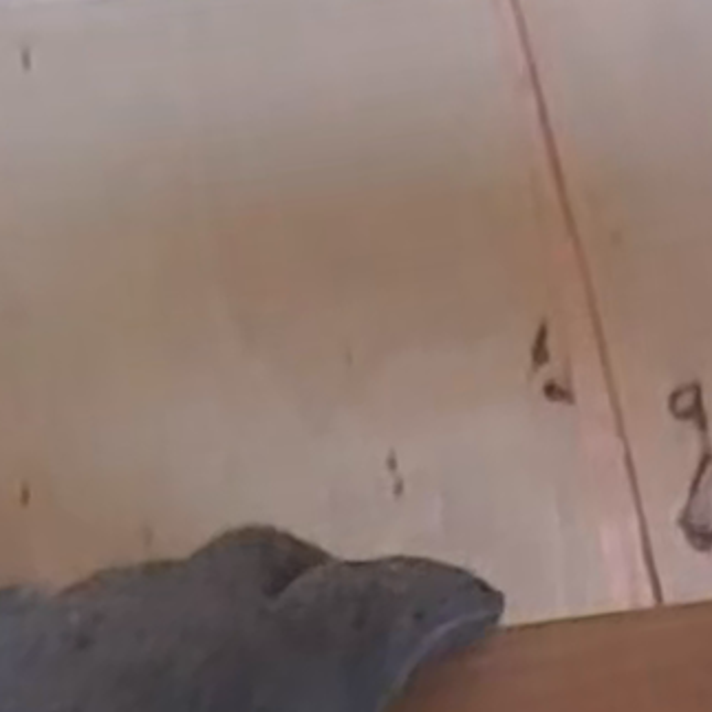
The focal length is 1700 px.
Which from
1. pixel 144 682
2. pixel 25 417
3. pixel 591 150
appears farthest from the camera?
pixel 591 150

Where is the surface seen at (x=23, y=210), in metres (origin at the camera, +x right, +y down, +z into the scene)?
(-0.106, -0.046, 0.548)

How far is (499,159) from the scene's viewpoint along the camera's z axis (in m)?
0.569

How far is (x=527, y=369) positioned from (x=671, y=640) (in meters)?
0.182

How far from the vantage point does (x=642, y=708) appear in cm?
35.0

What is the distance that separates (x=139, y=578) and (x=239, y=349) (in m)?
0.212

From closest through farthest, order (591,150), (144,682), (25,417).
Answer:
(144,682)
(25,417)
(591,150)

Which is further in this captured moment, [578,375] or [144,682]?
[578,375]

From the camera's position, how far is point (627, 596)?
49.4 cm

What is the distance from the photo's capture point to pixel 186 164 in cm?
56.0

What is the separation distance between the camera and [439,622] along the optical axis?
335 mm

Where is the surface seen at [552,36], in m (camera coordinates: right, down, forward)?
(0.067, -0.109, 0.599)

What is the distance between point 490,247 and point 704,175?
0.078 meters

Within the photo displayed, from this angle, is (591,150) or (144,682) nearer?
(144,682)

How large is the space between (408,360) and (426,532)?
0.189 ft

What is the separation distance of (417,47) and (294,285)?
0.107 m

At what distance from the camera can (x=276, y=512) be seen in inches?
19.61

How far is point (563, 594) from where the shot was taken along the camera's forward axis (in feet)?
1.617

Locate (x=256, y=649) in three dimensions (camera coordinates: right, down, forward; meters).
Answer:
(-0.017, 0.050, 0.287)

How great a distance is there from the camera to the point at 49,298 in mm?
532

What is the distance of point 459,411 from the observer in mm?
521

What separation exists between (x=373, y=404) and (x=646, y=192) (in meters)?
0.121
